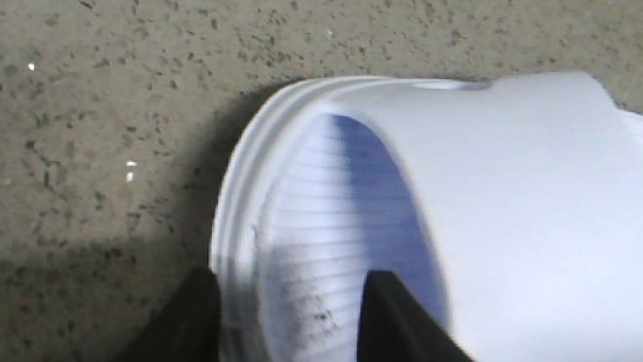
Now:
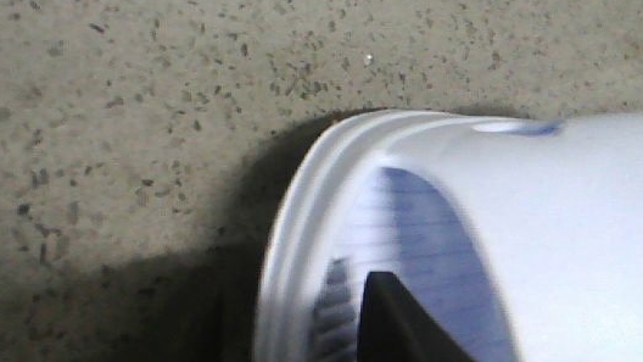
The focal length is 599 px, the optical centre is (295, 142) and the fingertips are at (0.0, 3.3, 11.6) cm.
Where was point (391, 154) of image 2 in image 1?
[333, 102]
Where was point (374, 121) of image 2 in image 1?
[326, 81]
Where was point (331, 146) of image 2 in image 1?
[284, 100]
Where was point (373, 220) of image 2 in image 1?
[323, 162]
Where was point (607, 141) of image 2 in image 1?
[531, 92]
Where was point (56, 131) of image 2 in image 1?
[54, 84]
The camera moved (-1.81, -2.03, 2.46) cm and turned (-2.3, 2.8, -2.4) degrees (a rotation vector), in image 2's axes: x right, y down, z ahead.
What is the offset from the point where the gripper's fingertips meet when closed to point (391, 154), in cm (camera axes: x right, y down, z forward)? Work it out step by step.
In image 1: (333, 102)
Lens distortion: small
With the camera's turn undone = (333, 102) rotated by (2.3, -2.8, 2.4) degrees = (306, 79)
Parallax in x = 306 - 391 = -85 px
Pixels from centre = 306 - 295 = 11 px
Depth = (focal length * move right - pixels from centre * move ahead) / parallax = (599 * (-1.81) - 11 * 2.46) / (-85) = (-1084.19 - 27.06) / (-85) = -1111.25 / (-85) = 13.1 cm
Right of the camera = (x - centre x) * depth / focal length = (391 - 295) * 13.1 / 599 = 2.1 cm
Down from the camera = (y - centre y) * depth / focal length = (154 - 142) * 13.1 / 599 = 0.3 cm
Offset = (right, down, depth) - fingertips = (2.1, 0.3, 13.1) - (0.0, 3.3, 11.6) = (2.1, -3.0, 1.5) cm
Would the fingertips close on that exact spot? no
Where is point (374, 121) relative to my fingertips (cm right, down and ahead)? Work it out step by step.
In image 1: (326, 81)
Lens distortion: small
With the camera's turn undone = (326, 81) rotated by (2.3, -2.8, 2.4) degrees = (300, 57)
Parallax in x = 300 - 374 = -74 px
Pixels from centre = 300 - 295 = 5 px
Depth = (focal length * move right - pixels from centre * move ahead) / parallax = (599 * (-1.81) - 5 * 2.46) / (-74) = (-1084.19 - 12.3) / (-74) = -1096.49 / (-74) = 14.8 cm
Right of the camera = (x - centre x) * depth / focal length = (374 - 295) * 14.8 / 599 = 2.0 cm
Down from the camera = (y - centre y) * depth / focal length = (121 - 142) * 14.8 / 599 = -0.5 cm
Offset = (right, down, depth) - fingertips = (2.0, -0.5, 14.8) - (0.0, 3.3, 11.6) = (2.0, -3.8, 3.2) cm
Would the fingertips close on that exact spot? no
